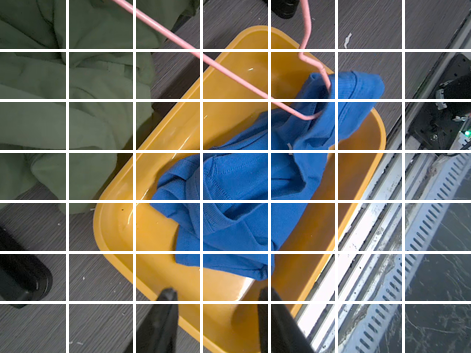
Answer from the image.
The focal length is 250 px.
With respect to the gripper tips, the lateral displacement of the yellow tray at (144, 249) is 92mm left.
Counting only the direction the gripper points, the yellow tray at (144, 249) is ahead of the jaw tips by 183mm.
